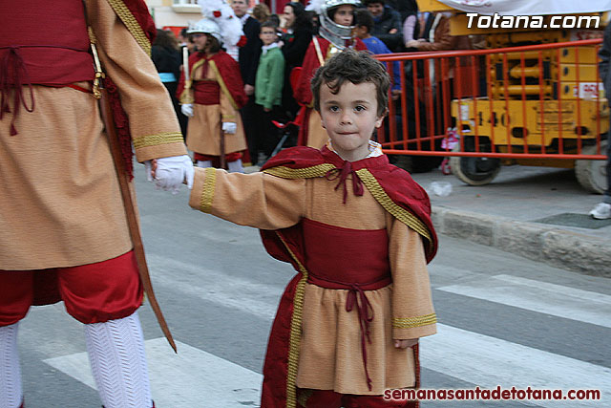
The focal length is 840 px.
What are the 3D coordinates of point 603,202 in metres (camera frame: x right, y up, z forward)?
(2.36, 0.02, 6.61)

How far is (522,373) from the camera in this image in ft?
12.8

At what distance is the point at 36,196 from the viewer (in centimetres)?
264

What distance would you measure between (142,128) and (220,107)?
21.8 feet

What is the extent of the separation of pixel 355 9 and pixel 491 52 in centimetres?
131

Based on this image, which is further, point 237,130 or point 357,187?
point 237,130

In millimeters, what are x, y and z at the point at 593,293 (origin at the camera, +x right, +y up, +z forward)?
(1840, -574, 5348)

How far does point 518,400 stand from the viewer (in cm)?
361

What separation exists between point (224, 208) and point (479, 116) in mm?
5737

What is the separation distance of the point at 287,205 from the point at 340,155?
0.83ft

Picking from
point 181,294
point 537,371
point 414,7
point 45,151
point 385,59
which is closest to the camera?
point 45,151

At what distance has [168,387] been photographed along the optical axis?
3.75 metres

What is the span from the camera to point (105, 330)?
9.00 ft

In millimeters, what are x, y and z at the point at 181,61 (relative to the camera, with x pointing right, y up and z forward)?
(-1921, 2210, 13000)

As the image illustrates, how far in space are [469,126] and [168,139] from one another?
19.2ft

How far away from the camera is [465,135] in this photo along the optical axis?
823 cm

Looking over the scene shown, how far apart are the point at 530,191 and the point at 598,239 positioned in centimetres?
210

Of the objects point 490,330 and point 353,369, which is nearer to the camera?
point 353,369

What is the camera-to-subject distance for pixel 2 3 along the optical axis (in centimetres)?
265

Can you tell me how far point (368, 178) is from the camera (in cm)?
281

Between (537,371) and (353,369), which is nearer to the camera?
(353,369)

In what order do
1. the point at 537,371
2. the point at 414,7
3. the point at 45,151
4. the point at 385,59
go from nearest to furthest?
1. the point at 45,151
2. the point at 537,371
3. the point at 385,59
4. the point at 414,7

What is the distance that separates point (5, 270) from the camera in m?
2.72
